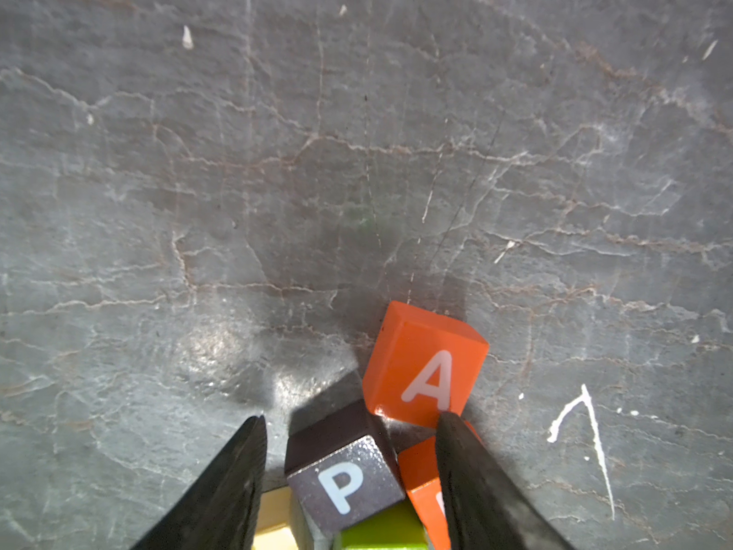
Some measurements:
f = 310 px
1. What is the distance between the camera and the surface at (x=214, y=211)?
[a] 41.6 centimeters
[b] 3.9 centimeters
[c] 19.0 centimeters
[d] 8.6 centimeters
[d] 8.6 centimeters
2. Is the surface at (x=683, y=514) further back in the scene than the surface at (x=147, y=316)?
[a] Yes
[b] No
[a] Yes
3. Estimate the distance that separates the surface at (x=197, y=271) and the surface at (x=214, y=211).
1.8 centimeters
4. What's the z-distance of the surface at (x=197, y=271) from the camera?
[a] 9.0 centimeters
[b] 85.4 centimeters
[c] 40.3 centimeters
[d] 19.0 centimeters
[a] 9.0 centimeters
